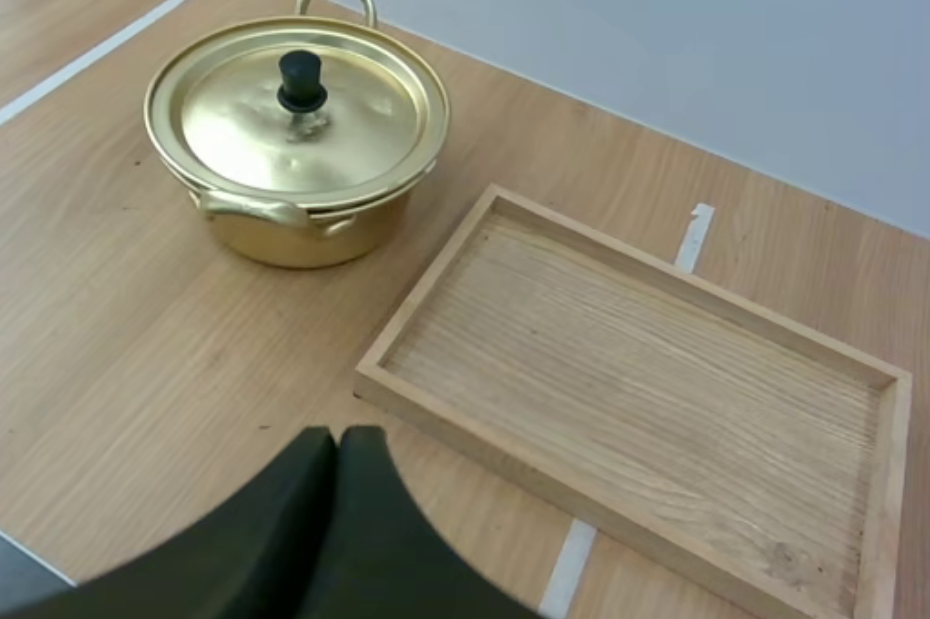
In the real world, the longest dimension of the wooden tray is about 26.0cm.
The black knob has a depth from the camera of 37.7cm.
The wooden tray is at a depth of 38.5cm.
